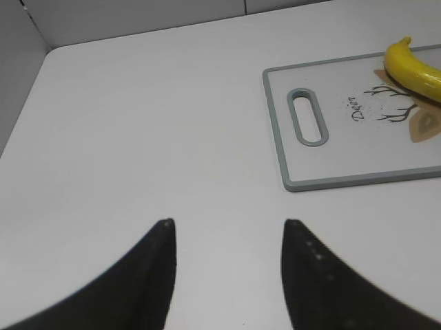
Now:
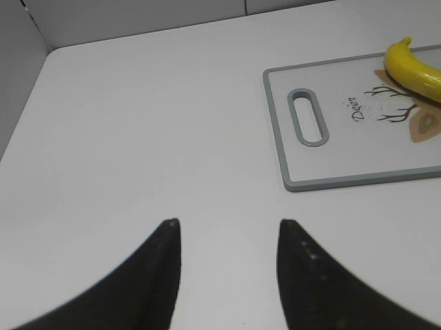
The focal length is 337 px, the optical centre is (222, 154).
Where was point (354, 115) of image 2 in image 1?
[354, 115]
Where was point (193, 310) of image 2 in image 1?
[193, 310]
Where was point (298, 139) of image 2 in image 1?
[297, 139]
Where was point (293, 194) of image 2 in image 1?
[293, 194]
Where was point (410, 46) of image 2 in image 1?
[410, 45]
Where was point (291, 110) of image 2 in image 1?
[290, 110]
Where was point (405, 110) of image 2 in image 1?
[405, 110]
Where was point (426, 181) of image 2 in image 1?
[426, 181]
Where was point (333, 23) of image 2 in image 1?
[332, 23]
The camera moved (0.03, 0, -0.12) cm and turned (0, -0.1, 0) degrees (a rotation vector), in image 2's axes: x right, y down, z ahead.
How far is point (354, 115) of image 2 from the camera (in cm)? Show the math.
Match in image 1: (354, 115)
Lens distortion: small
With the camera's turn undone = (354, 115) rotated by (0, 0.1, 0) degrees = (355, 115)
Parallax in x = 355 − 354 = 1 px, too small to triangulate
Depth ≈ 44.2 cm
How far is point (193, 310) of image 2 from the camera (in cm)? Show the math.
Match in image 1: (193, 310)
Lens distortion: small
With the camera's turn undone = (193, 310) rotated by (0, 0.1, 0) degrees = (194, 310)
Parallax in x = 194 − 193 = 1 px, too small to triangulate
Depth ≈ 32.3 cm
